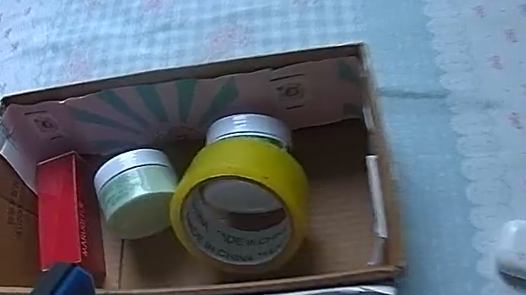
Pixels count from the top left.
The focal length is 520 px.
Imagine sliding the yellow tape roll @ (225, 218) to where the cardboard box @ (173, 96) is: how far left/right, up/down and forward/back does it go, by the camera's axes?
left: 4.4 cm, then up: 9.0 cm, then forward: 2.4 cm
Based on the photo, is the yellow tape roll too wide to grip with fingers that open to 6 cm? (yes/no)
yes
